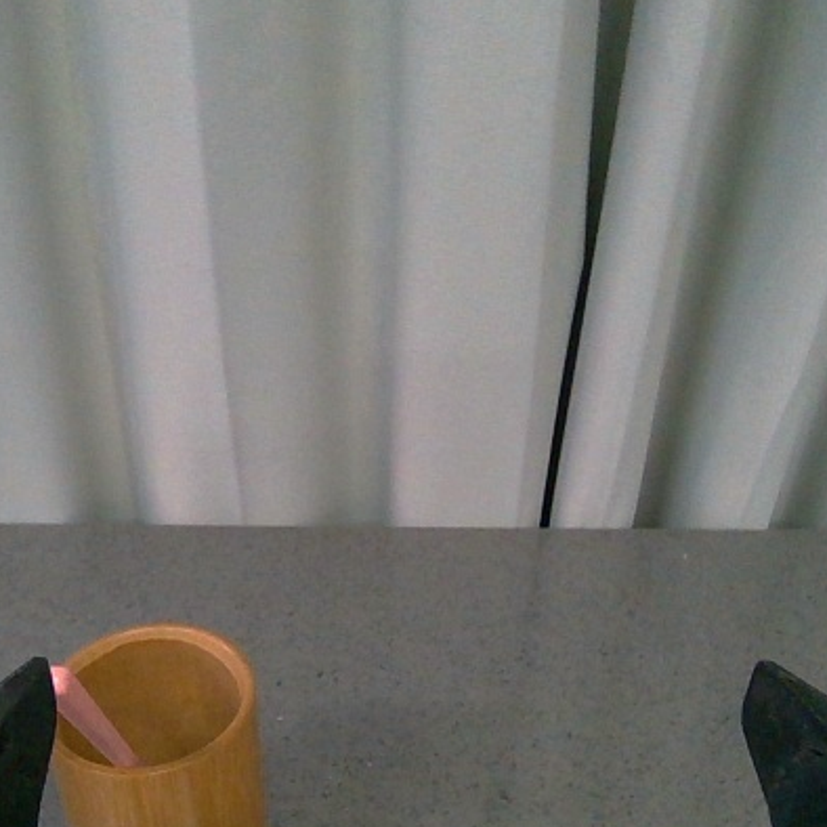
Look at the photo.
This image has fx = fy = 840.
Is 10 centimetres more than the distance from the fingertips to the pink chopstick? Nope.
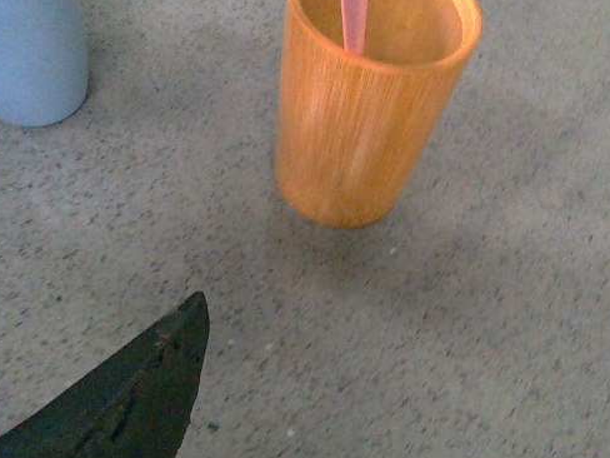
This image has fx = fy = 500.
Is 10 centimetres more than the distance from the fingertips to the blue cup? Nope.
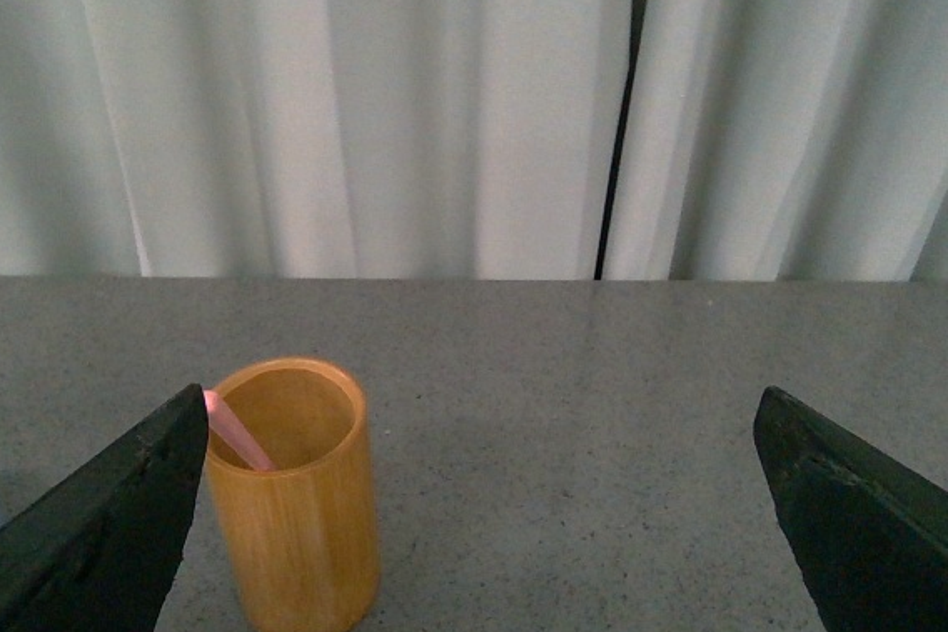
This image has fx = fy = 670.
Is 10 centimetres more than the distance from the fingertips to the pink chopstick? Nope.
